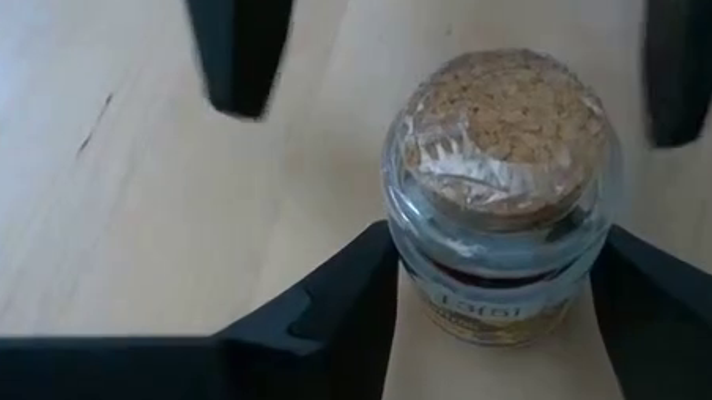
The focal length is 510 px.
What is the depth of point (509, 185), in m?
0.07
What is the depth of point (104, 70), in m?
0.16
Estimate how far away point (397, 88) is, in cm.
15.2
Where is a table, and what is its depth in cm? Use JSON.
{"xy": [21, 140], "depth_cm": 14.9}
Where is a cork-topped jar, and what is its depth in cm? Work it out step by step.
Position in the image: (500, 192)
Endpoints: (386, 196), (611, 196)
Apparent span = 611 - 386 = 225 px
Physical span ≈ 3.4 cm
Depth = focal length · physical span / apparent span = 510 · 3.4 / 225 = 7.7 cm
